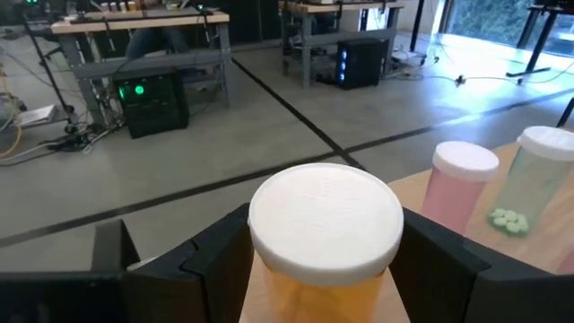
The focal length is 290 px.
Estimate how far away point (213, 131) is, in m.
2.35
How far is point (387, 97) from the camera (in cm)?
290.7
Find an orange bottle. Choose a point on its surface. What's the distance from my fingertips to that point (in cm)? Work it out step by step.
Where the fingertips would meet: pixel (317, 215), depth ≈ 11.0 cm
Orange bottle: pixel (323, 225), depth ≈ 8.3 cm
Ahead = object depth - fingertip depth = 8.3 - 11.0 = -2.7 cm
Right of the fingertips ≈ -0.1 cm
Down from the fingertips ≈ -0.2 cm
Straight-line distance = √(ahead² + right² + down²) = √((-2.7)² + (-0.1)² + (-0.2)²) = 2.7 cm
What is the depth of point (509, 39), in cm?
390.4
